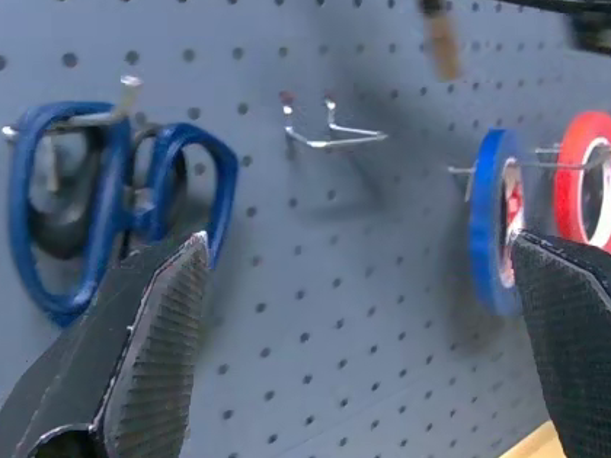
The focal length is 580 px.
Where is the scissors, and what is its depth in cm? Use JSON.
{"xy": [101, 213], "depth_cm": 18.8}
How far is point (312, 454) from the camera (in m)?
0.318
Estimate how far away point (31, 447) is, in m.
0.059
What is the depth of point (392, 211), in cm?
32.4
